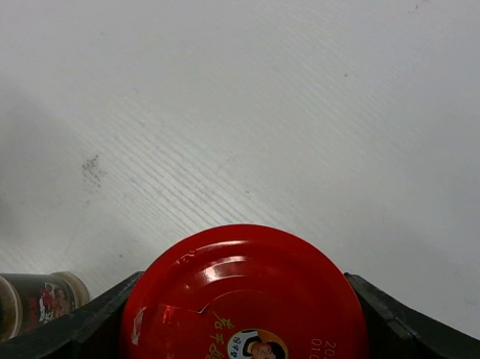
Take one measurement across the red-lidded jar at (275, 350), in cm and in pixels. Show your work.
Real span: about 6.4 cm
Endpoints: (120, 350), (367, 350)
Apparent span = 367 - 120 = 247 px
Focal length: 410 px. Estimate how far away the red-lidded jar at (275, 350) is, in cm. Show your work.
Depth = focal length * real span / apparent span = 410 * 6.4 / 247 = 10.6 cm
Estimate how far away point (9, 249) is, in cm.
24.7
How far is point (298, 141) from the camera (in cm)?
24.8
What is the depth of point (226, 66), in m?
0.255
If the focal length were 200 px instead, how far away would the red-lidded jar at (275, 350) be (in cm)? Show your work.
Depth = focal length * real span / apparent span = 200 * 6.4 / 247 = 5.2 cm
